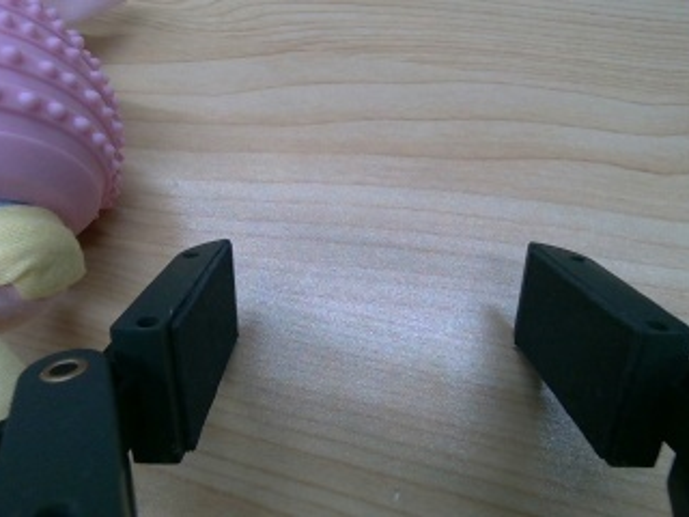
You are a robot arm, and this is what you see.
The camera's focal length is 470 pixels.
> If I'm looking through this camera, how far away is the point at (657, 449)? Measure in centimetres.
6.8
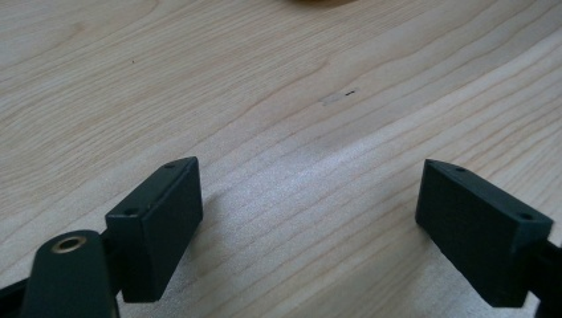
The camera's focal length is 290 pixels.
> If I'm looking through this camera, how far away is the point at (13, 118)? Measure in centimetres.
12.2
